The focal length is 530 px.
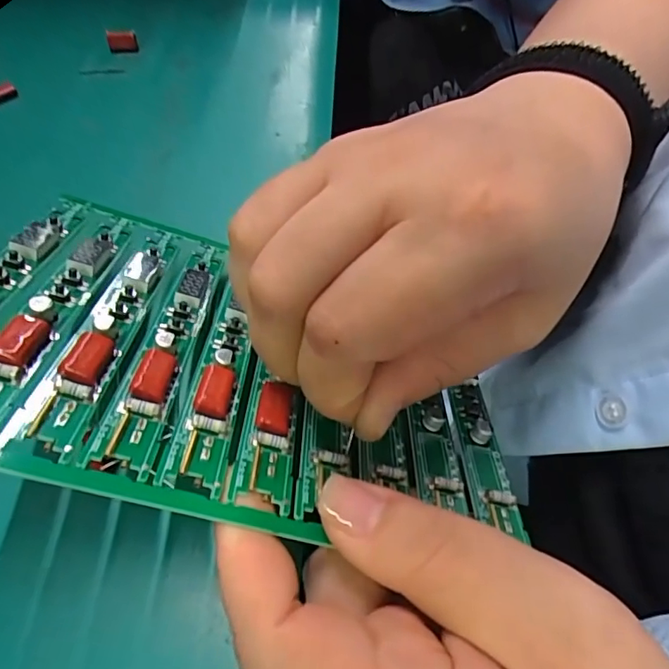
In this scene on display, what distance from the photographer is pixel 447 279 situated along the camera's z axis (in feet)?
0.368

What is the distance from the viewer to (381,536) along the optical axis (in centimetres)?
11.6

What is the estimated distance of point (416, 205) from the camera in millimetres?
113

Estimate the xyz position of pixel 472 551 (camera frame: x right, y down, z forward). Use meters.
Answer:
(0.030, 0.047, 0.113)

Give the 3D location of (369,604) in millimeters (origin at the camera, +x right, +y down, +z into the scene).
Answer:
(8, 62, 120)

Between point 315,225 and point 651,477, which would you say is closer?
point 315,225

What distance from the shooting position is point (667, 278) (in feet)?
0.525

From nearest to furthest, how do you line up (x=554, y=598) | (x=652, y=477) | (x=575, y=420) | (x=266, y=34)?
(x=554, y=598) < (x=652, y=477) < (x=575, y=420) < (x=266, y=34)

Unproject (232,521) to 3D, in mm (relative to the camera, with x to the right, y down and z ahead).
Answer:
(-23, 42, 119)

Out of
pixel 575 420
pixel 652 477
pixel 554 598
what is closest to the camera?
pixel 554 598

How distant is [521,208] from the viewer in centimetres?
11.4

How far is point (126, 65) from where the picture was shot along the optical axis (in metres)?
0.297

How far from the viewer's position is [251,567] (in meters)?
0.113

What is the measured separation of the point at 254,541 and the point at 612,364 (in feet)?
0.435

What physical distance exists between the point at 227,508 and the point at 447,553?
50 millimetres

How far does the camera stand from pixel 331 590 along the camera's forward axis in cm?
12.3

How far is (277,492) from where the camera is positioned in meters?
0.129

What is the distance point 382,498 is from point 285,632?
1.40 inches

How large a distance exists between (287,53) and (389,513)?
281mm

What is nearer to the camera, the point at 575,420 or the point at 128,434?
the point at 128,434

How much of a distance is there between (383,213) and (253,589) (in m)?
0.085

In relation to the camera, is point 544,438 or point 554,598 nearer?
point 554,598

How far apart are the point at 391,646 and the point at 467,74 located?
739 millimetres
